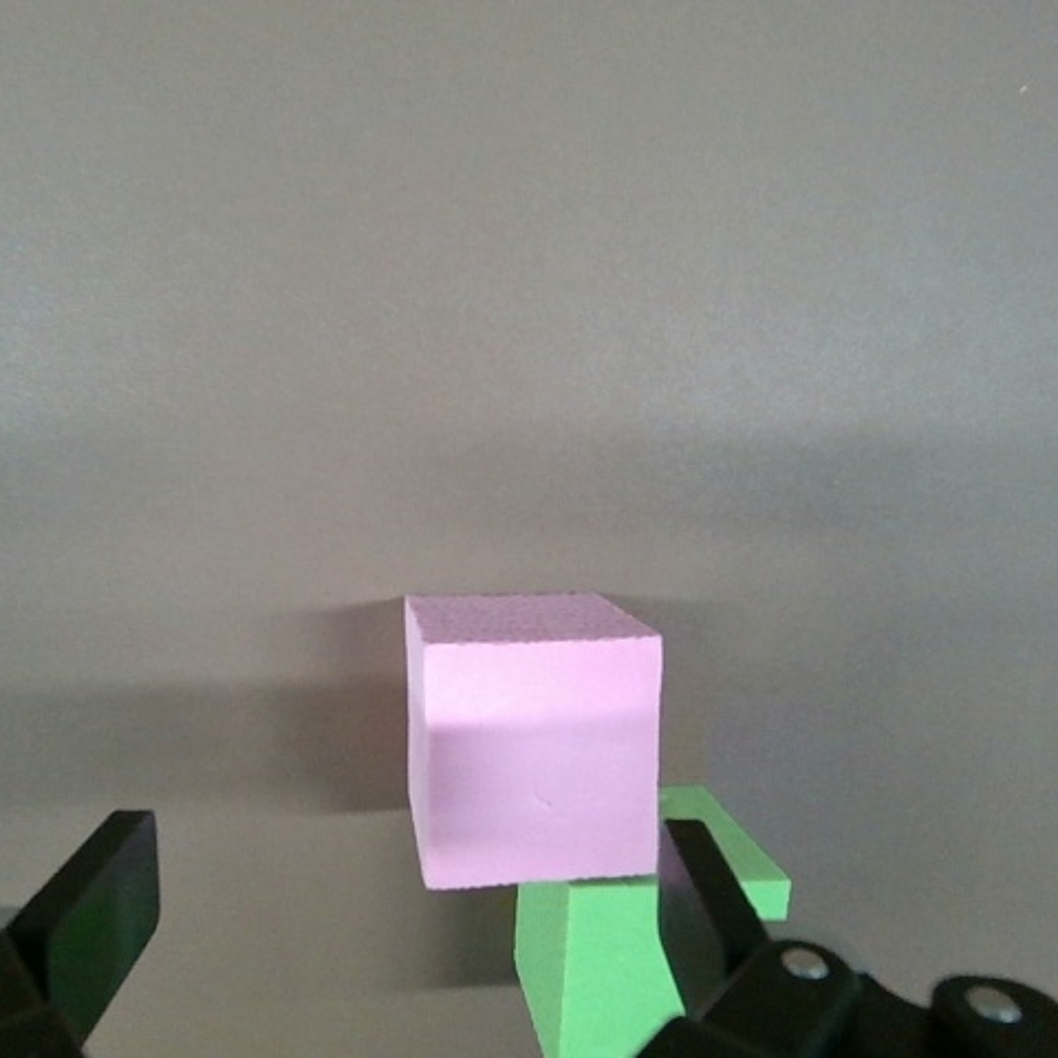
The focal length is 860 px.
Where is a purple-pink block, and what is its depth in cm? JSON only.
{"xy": [532, 688], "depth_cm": 20.4}
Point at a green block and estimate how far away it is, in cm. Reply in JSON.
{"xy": [596, 979], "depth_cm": 21.8}
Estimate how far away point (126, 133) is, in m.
0.229
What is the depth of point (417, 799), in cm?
22.5
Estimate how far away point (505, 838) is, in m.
0.208
